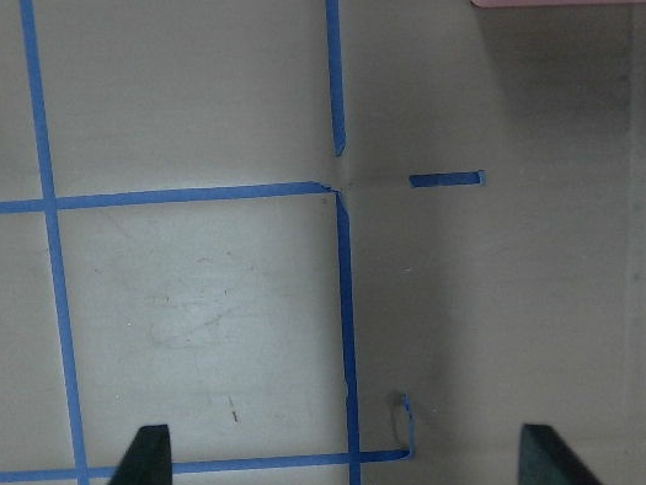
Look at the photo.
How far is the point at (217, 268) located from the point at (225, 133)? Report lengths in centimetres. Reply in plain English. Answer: 11.2 cm or so.
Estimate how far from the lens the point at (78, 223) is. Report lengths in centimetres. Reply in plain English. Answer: Roughly 46.4 cm.
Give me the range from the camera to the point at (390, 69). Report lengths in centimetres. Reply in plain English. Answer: It's 45.3 cm away.
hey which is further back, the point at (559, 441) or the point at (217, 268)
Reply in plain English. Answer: The point at (217, 268).
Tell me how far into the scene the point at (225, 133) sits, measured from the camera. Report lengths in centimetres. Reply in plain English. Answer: Around 45.6 cm.
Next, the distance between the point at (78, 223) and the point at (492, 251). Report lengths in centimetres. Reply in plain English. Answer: Roughly 34.4 cm.
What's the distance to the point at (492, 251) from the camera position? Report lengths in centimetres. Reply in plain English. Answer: Roughly 48.0 cm from the viewpoint.
